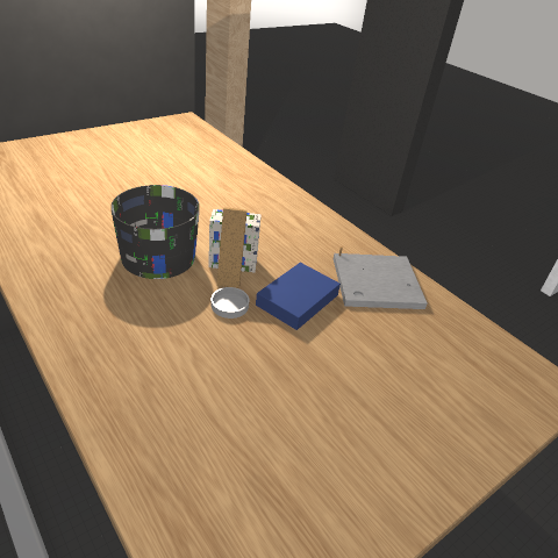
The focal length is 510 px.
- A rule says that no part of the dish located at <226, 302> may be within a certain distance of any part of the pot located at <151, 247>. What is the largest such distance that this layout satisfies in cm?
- 10.3 centimeters
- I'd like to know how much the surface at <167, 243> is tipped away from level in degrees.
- 86 degrees
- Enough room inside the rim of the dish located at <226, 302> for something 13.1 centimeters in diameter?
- no
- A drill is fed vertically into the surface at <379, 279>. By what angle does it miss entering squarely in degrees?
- 0 degrees
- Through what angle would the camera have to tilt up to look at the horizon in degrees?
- 38 degrees
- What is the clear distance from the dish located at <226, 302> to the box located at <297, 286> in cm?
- 1.4 centimeters
